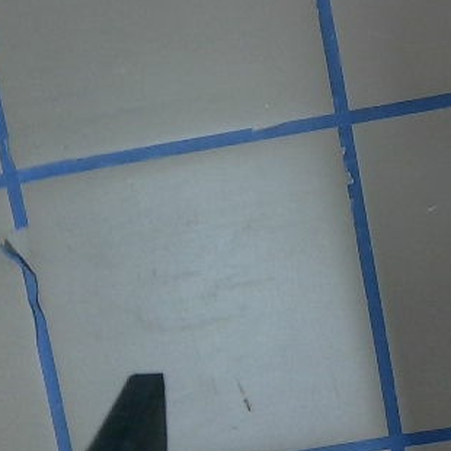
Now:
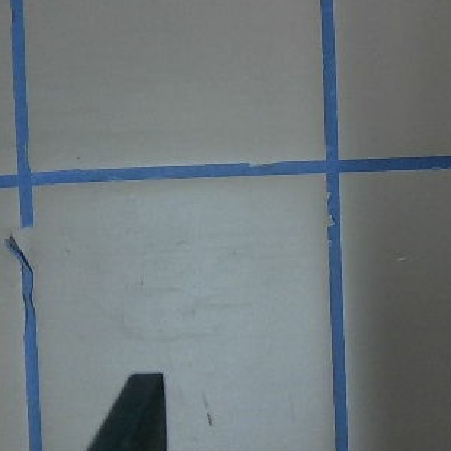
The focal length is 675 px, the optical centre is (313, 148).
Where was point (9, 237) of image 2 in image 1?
[4, 242]
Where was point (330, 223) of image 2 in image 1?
[350, 180]
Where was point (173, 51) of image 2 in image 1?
[151, 16]
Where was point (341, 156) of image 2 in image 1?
[351, 106]
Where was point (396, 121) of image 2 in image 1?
[406, 59]
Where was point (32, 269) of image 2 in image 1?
[34, 272]
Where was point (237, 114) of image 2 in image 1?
[231, 75]
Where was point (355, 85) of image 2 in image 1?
[355, 25]
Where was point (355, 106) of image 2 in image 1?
[359, 49]
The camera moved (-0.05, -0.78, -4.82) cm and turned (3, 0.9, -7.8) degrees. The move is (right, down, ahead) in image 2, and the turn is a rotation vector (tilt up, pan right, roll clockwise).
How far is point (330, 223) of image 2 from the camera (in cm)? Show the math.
Same point in image 1: (350, 180)
Lens distortion: small
With the camera's turn undone = (350, 180) rotated by (-3, -0.9, 7.8) degrees = (332, 219)
Disparity in y = 219 - 223 = -4 px, too small to triangulate
Depth by eye ~ 52.4 cm
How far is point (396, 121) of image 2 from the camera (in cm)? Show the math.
Same point in image 1: (406, 59)
Lens distortion: small
With the camera's turn undone = (406, 59) rotated by (-3, -0.9, 7.8) degrees = (404, 107)
Disparity in y = 107 - 121 = -14 px
Pixels from centre = 107 - 148 = -41 px
Depth = (focal length * move down - pixels from centre * move ahead) / disparity = (675 * (-0.78) - (-41) * (-4.82)) / (-14) = (-526.5 - 197.62) / (-14) = -724.12 / (-14) = 51.7 cm
